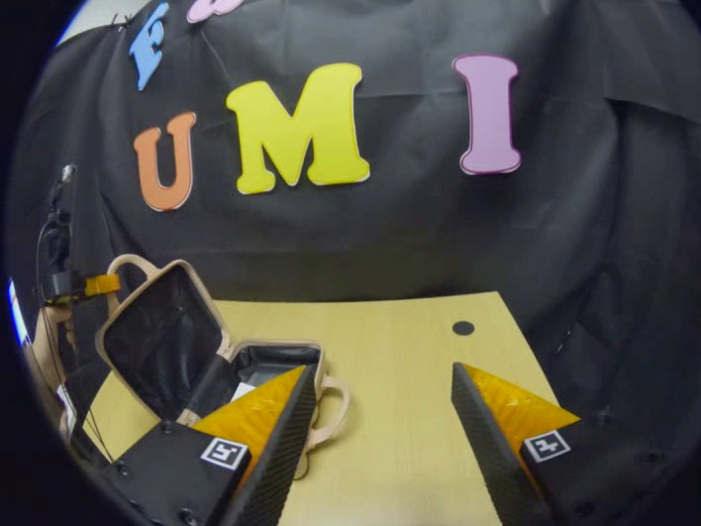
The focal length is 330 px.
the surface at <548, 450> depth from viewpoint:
0.065m
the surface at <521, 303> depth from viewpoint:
0.852m
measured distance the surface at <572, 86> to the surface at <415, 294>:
0.790m
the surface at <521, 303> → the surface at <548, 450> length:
0.905m
